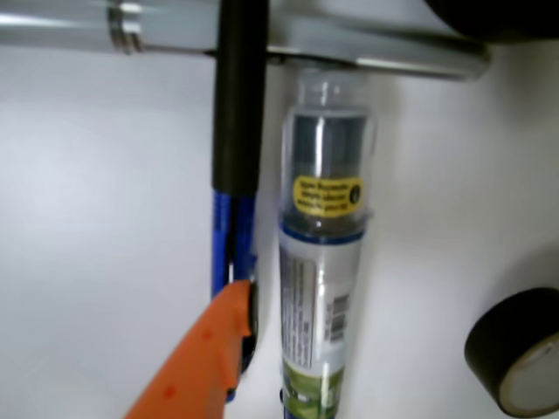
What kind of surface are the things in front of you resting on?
A plain, pale flat surface

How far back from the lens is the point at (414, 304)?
About 10.3 cm.

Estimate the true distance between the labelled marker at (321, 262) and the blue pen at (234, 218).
About 2.3 cm.

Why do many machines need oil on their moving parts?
Oil reduces friction, so the parts move smoothly and wear out more slowly.

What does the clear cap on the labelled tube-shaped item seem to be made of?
Clear plastic

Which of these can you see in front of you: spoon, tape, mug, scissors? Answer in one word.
Tape

